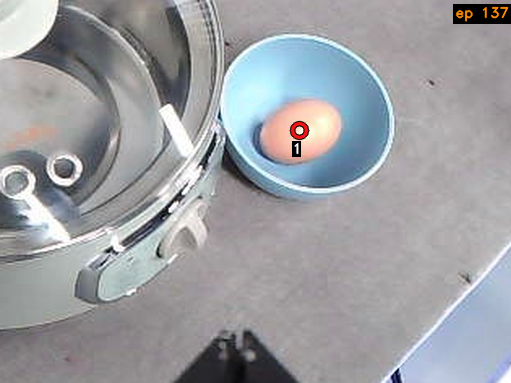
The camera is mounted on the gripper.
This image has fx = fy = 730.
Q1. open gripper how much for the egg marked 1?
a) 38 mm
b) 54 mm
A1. b

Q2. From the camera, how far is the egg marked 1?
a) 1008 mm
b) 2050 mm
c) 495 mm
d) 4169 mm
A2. c

